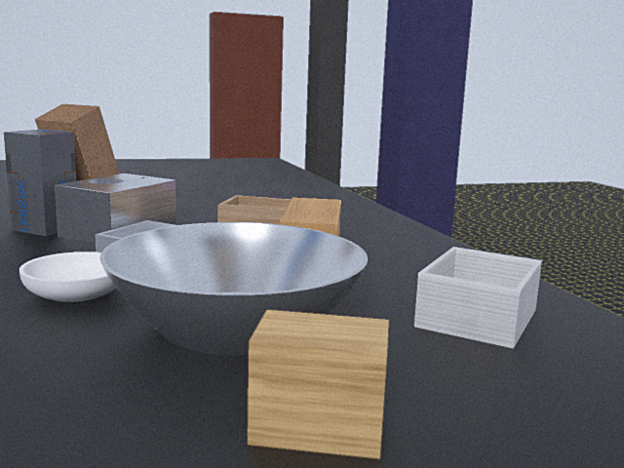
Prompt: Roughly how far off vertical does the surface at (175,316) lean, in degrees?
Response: 34

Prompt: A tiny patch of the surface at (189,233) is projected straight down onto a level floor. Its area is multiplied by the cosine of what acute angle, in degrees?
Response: 65

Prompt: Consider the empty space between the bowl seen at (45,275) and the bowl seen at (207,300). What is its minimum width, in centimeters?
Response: 3

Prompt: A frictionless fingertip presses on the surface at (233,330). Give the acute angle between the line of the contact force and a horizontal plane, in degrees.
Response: 37

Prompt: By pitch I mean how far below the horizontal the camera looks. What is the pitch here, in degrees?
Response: 14

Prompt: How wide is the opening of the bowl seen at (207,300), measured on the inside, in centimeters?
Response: 18

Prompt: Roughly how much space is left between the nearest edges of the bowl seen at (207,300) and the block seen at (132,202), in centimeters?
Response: 15

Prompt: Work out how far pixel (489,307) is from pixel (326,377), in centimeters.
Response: 19

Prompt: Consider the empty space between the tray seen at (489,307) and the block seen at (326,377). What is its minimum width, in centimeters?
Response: 13

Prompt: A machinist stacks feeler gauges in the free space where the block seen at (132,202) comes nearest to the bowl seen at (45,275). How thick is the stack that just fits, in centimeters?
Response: 10

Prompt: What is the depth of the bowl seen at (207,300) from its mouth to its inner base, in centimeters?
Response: 5

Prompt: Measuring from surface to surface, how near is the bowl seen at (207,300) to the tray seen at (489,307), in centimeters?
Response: 4

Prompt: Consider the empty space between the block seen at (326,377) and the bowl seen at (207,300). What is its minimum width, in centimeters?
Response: 3

